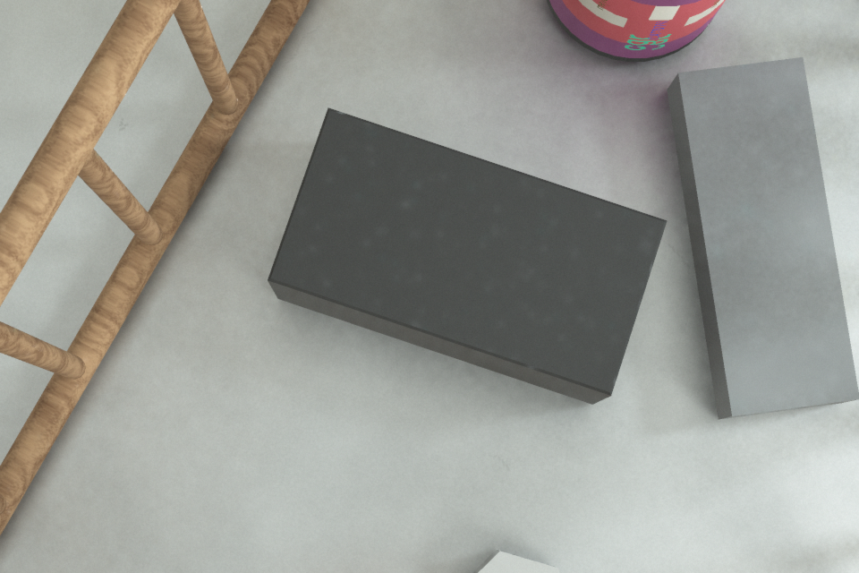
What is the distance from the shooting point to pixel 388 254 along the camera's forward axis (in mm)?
480

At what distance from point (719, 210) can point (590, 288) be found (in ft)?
0.19

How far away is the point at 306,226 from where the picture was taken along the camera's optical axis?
0.48 metres

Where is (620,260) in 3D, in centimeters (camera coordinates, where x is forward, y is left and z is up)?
(48.2, -5.6, 0.8)

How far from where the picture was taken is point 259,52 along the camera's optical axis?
0.52 m

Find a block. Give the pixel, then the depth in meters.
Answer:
[761,239], 0.509 meters

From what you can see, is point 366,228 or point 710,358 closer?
point 366,228

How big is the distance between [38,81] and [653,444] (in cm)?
23.1

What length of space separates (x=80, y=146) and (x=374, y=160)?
12.3 centimetres

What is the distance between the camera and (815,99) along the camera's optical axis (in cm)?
53.7

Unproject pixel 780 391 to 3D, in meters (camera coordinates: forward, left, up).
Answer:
(0.503, -0.108, -0.032)

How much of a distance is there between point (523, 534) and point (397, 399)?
0.06 meters

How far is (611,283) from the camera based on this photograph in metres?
0.48

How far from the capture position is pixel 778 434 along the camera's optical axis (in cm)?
52.3

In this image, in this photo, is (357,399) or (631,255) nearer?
(631,255)

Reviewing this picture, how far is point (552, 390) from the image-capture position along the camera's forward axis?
521mm

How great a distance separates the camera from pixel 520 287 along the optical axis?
0.48 m
